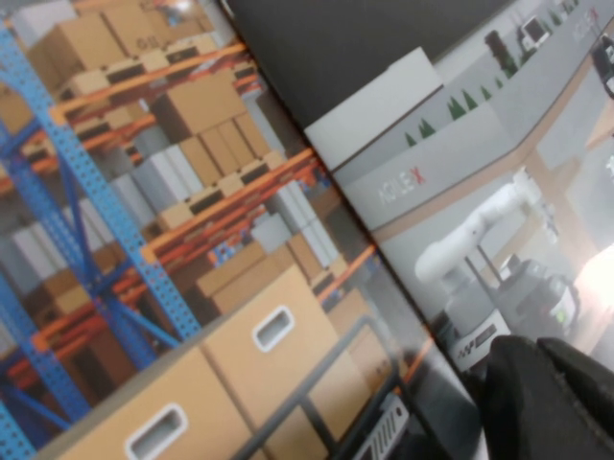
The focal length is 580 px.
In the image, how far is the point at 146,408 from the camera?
8.1 centimetres

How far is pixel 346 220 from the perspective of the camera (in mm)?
110

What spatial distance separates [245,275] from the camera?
94 mm

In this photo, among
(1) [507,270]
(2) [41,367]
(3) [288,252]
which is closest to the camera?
(2) [41,367]

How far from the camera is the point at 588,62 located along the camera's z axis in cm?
16.5

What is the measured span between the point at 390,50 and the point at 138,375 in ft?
0.274

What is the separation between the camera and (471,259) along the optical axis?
0.405 feet

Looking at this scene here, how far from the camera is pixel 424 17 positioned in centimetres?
13.0

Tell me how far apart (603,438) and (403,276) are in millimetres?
48

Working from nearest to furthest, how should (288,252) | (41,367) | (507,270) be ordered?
1. (41,367)
2. (288,252)
3. (507,270)

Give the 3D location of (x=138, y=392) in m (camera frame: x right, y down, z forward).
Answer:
(-0.023, 0.021, 0.080)

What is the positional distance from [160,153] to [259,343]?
0.111ft

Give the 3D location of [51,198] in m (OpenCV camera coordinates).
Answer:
(-0.034, -0.005, 0.080)

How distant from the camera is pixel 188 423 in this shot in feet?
0.276

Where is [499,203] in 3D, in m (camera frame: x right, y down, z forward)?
(0.044, -0.008, 0.130)

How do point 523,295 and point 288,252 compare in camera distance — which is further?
point 523,295

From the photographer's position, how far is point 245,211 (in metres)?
0.097

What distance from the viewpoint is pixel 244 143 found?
0.101 m

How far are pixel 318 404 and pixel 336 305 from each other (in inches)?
0.69

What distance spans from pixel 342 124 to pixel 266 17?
0.96 inches

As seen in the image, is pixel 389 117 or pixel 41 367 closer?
pixel 41 367

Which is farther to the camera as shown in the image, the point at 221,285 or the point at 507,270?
the point at 507,270

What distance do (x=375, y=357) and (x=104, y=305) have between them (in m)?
0.049
